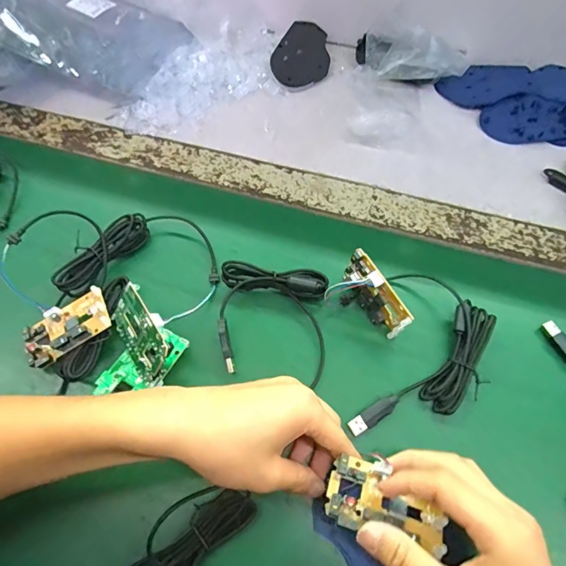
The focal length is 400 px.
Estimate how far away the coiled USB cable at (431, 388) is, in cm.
34.5
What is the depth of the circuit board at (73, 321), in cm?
35.0
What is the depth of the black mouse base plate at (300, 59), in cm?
53.0
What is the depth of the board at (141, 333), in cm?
33.3
